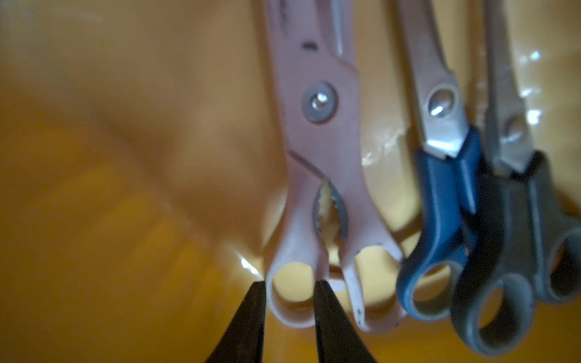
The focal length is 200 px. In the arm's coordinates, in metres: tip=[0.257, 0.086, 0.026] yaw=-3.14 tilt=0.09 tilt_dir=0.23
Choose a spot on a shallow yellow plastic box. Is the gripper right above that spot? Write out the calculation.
Shallow yellow plastic box: at (172, 99)
Going straight down, the gripper lands at: (291, 264)
Error right in the image ≈ -0.045 m
Error up in the image ≈ 0.078 m
Image right, in the arm's axes = (cos(yaw), sin(yaw)) = (cos(-3.14), sin(-3.14)) = (-1.000, -0.002)
Image up, in the arm's axes = (-sin(yaw), cos(yaw)) = (0.002, -1.000)
Move = error right * image right + error up * image up = -0.045 * (-1.000, -0.002) + 0.078 * (0.002, -1.000) = (0.045, -0.078) m
Goal = tip + move = (0.257, 0.086) + (0.045, -0.078) = (0.302, 0.008) m
Distance to move = sqrt(0.045^2 + (-0.078)^2) = 0.090 m
Lined up (within 0.02 m)? 0.090 >= 0.02, so no
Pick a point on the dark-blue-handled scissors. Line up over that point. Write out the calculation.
Dark-blue-handled scissors: at (527, 233)
Going straight down, the gripper lands at: (291, 264)
Error right in the image ≈ 0.078 m
Error up in the image ≈ 0.045 m
Image right, in the arm's axes = (cos(yaw), sin(yaw)) = (cos(-3.14), sin(-3.14)) = (-1.000, -0.002)
Image up, in the arm's axes = (-sin(yaw), cos(yaw)) = (0.002, -1.000)
Move = error right * image right + error up * image up = 0.078 * (-1.000, -0.002) + 0.045 * (0.002, -1.000) = (-0.078, -0.045) m
Goal = tip + move = (0.257, 0.086) + (-0.078, -0.045) = (0.179, 0.041) m
Distance to move = sqrt((-0.078)^2 + (-0.045)^2) = 0.090 m
Lined up already (within 0.02 m)? 0.090 >= 0.02, so no
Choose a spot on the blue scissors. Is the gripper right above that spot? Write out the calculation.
Blue scissors: at (448, 158)
Going straight down, the gripper lands at: (291, 264)
Error right in the image ≈ 0.055 m
Error up in the image ≈ 0.062 m
Image right, in the arm's axes = (cos(yaw), sin(yaw)) = (cos(-3.14), sin(-3.14)) = (-1.000, -0.002)
Image up, in the arm's axes = (-sin(yaw), cos(yaw)) = (0.002, -1.000)
Move = error right * image right + error up * image up = 0.055 * (-1.000, -0.002) + 0.062 * (0.002, -1.000) = (-0.055, -0.062) m
Goal = tip + move = (0.257, 0.086) + (-0.055, -0.062) = (0.202, 0.024) m
Distance to move = sqrt((-0.055)^2 + (-0.062)^2) = 0.083 m
Lined up (within 0.02 m)? 0.083 >= 0.02, so no
